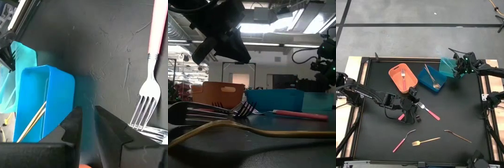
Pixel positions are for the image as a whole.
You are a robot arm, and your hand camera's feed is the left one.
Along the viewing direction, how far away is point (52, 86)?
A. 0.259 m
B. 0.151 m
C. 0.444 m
A.

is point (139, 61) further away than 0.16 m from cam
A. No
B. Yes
B.

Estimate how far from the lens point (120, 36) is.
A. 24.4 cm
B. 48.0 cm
A.

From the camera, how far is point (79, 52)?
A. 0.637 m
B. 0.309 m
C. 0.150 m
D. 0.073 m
B.

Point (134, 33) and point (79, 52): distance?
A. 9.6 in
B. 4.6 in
B.

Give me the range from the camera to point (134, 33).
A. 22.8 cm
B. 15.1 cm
A.

